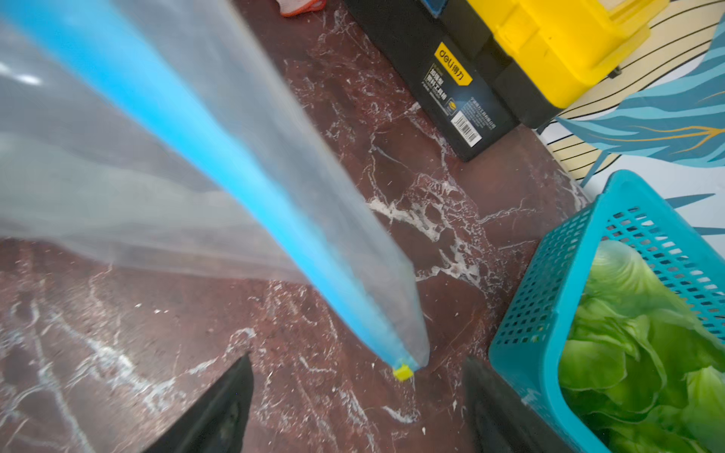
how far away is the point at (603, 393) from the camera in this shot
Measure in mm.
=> 229
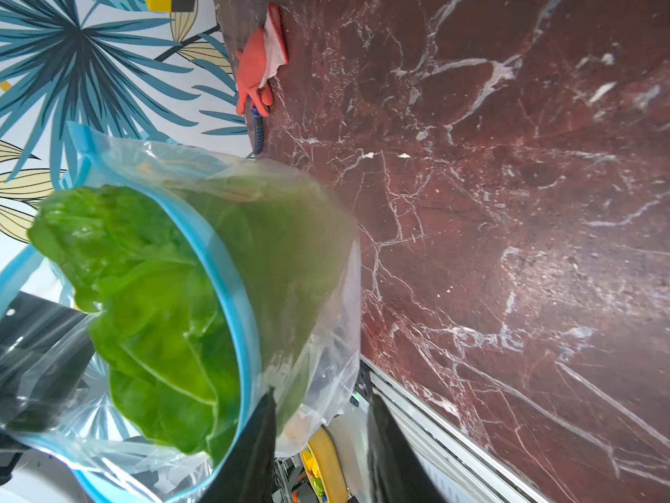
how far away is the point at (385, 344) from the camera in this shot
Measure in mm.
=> 425
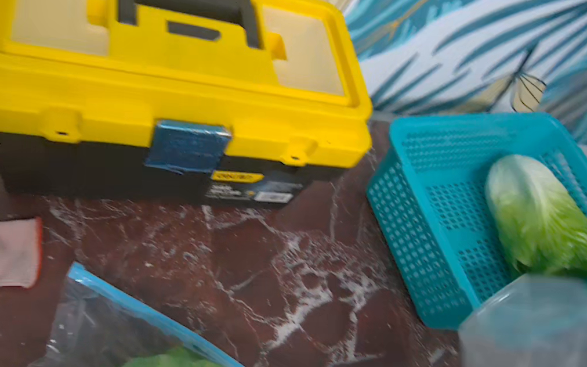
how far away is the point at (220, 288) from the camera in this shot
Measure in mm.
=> 425
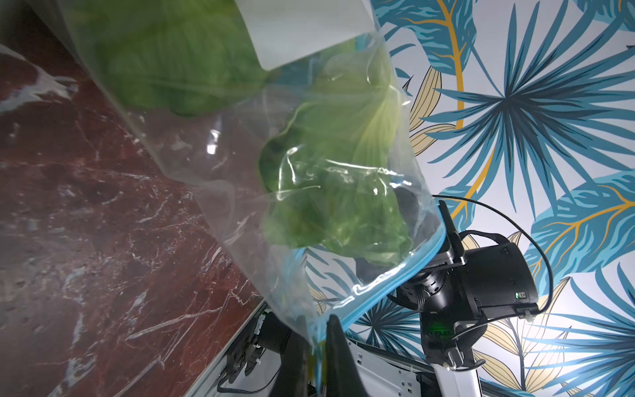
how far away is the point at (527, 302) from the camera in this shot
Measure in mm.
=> 215
